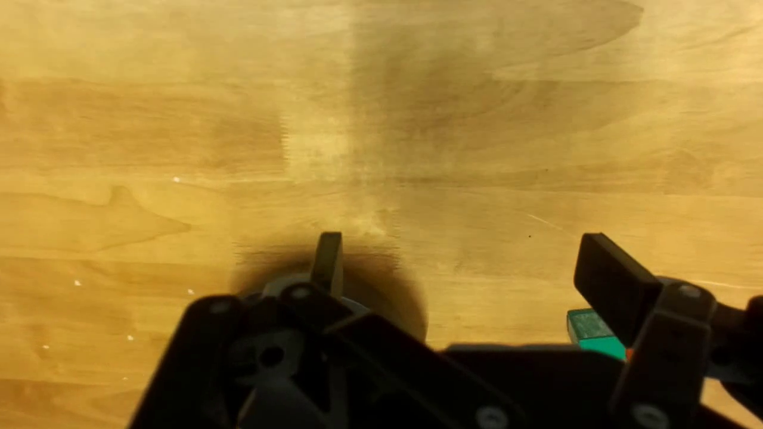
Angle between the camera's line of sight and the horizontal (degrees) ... 64
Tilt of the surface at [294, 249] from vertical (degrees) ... 90
